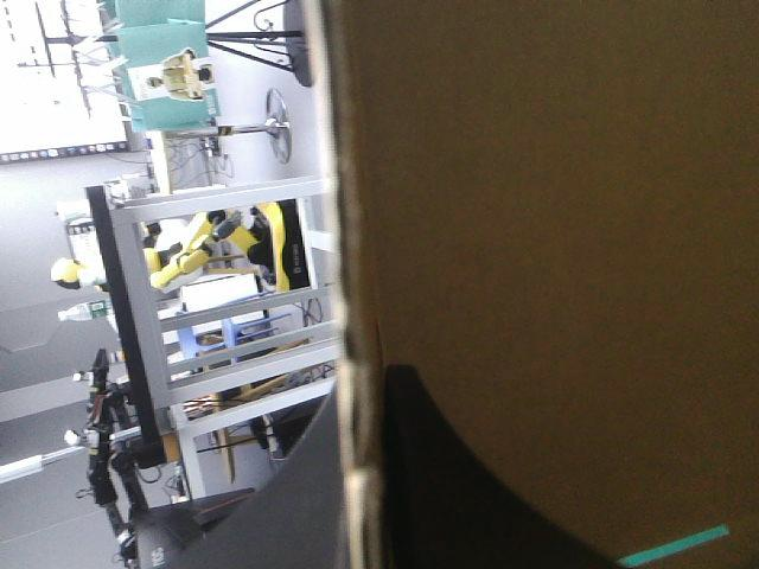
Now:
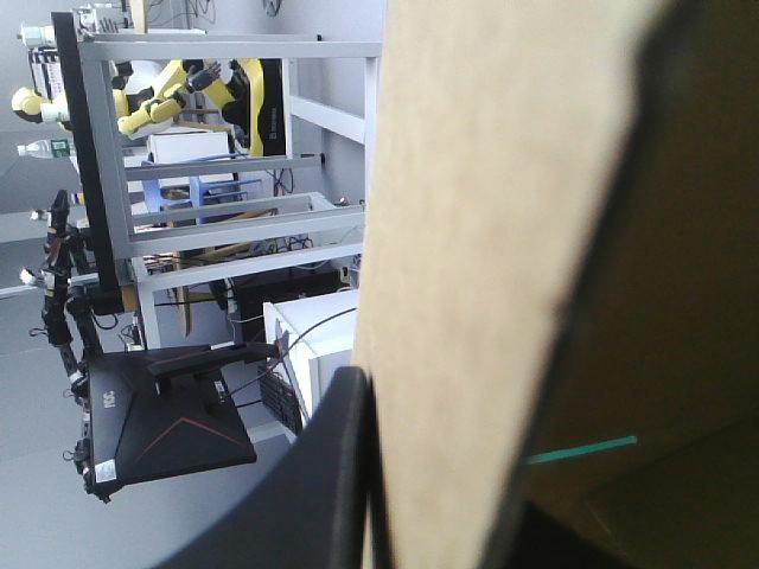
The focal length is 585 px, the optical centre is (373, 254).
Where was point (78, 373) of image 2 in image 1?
[126, 533]
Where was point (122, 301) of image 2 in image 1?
[164, 452]
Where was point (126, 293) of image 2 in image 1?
[167, 442]
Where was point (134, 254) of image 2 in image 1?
[173, 401]
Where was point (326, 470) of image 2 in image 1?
on the gripper
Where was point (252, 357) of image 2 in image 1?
hidden
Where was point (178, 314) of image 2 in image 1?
[221, 459]
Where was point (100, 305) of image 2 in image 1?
[143, 458]
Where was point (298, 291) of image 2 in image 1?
hidden
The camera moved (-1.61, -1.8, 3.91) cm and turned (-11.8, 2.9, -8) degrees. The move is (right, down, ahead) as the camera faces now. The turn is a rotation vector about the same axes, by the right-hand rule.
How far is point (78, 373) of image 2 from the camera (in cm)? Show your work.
Match in image 1: (126, 533)
Lens distortion: small
Without the rotation = (126, 533) rotated by (11.8, -2.9, 8) degrees = (81, 365)
Parallax in y = 365 - 373 = -8 px, too small to triangulate
Depth by eye ≈ 183.6 cm
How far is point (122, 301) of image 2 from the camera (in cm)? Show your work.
Match in image 1: (164, 452)
Lens distortion: small
Without the rotation = (164, 452) rotated by (11.8, -2.9, 8) degrees = (123, 296)
Parallax in y = 296 - 301 = -5 px, too small to triangulate
Depth by eye ≈ 181.2 cm
